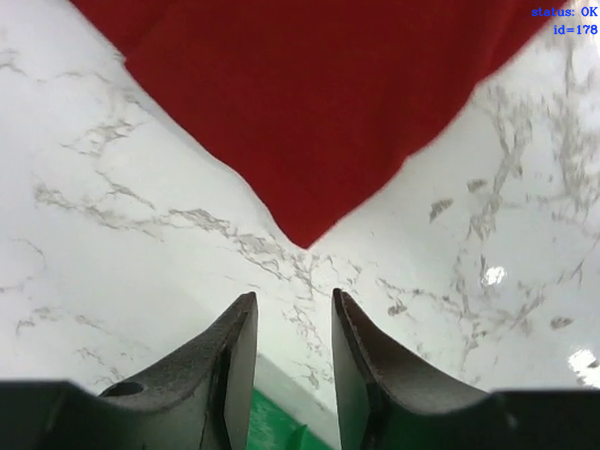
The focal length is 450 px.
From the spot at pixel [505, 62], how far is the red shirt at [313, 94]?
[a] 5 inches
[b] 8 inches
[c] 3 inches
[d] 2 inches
c
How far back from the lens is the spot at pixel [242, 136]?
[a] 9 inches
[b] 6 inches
a
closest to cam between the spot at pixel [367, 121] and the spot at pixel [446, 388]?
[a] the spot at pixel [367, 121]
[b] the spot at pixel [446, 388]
b
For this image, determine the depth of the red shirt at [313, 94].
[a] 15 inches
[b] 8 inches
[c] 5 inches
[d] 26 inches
b
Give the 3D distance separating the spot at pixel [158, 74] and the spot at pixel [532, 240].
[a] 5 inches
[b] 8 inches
b
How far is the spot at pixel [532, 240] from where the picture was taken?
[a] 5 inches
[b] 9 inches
b
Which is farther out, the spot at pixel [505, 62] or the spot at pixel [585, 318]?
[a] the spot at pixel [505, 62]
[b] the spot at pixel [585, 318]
b
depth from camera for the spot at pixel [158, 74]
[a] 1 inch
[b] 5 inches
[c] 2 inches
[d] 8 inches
d
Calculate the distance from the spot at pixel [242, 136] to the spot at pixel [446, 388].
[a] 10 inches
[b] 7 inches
b
